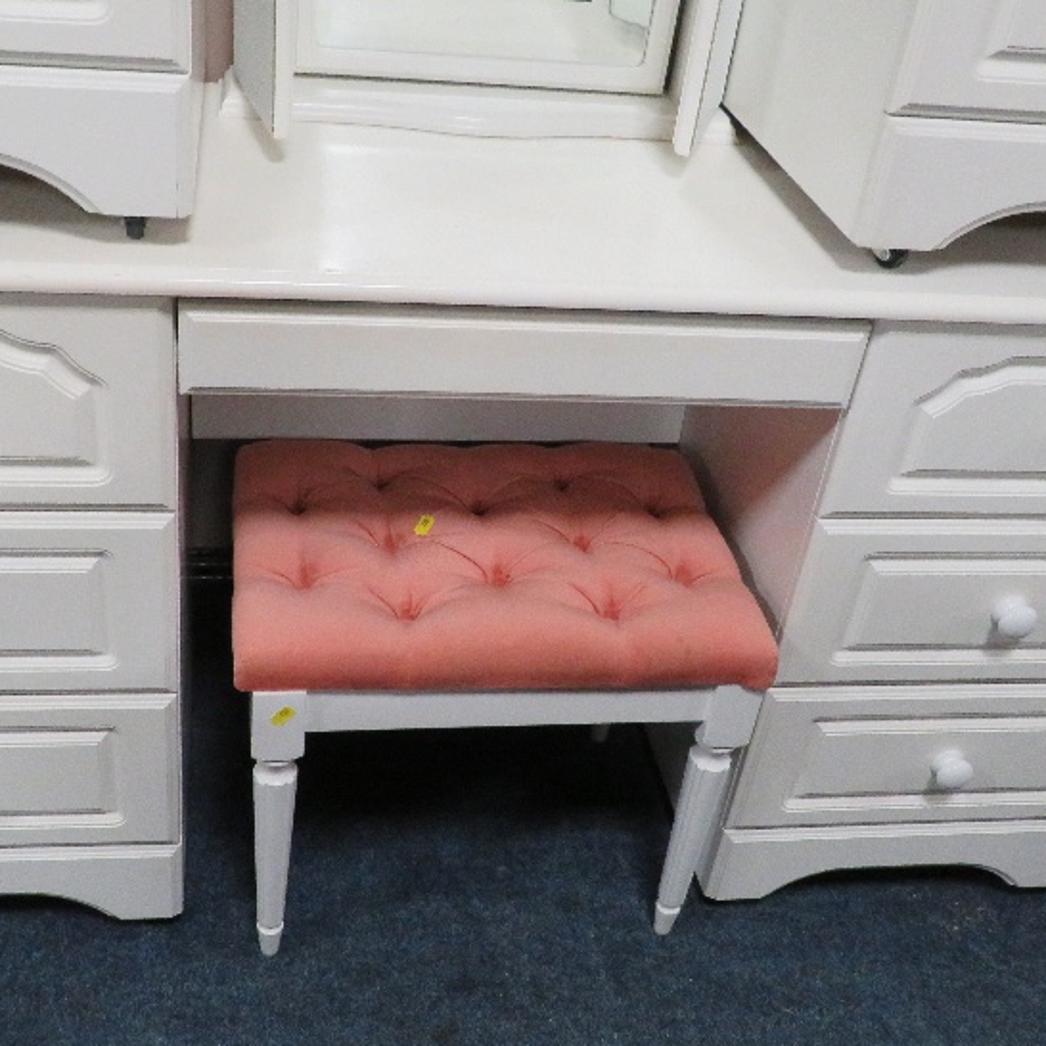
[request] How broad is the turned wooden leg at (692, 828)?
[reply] About 0.04 m
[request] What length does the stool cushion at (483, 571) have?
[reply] About 0.49 m
